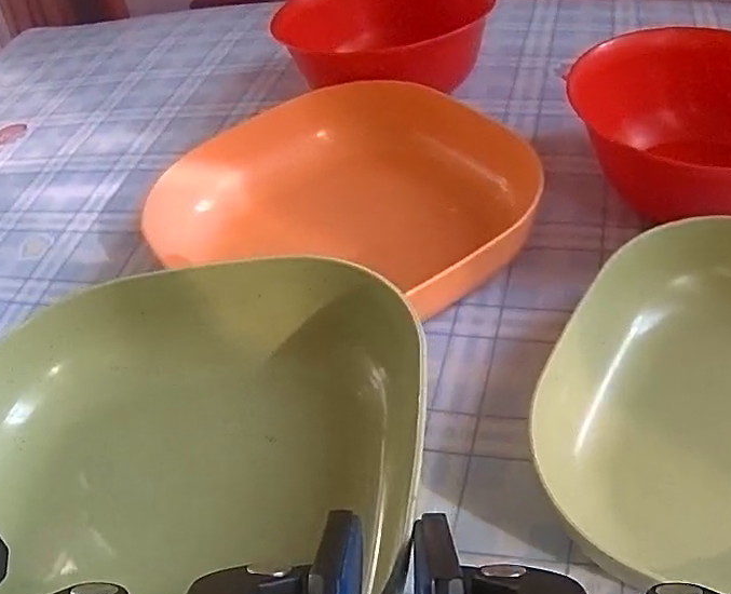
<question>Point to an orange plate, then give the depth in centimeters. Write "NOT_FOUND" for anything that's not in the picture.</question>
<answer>(349, 185), 35.5 cm</answer>
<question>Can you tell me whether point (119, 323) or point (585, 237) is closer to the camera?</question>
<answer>point (119, 323)</answer>
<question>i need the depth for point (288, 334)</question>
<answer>21.1 cm</answer>
